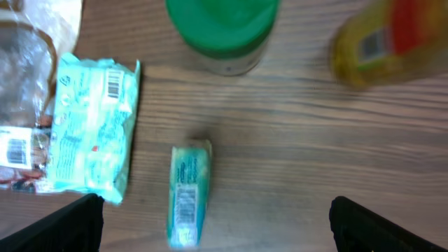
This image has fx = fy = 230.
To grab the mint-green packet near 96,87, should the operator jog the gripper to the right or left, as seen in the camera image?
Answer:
Left.
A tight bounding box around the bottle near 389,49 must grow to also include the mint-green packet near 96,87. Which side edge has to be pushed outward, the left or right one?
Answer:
Left.
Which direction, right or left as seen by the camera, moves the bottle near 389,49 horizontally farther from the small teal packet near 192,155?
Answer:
Right.
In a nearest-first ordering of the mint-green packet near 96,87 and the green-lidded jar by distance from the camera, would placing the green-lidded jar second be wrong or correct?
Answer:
Wrong.
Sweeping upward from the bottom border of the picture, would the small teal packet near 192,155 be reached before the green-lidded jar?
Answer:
Yes.
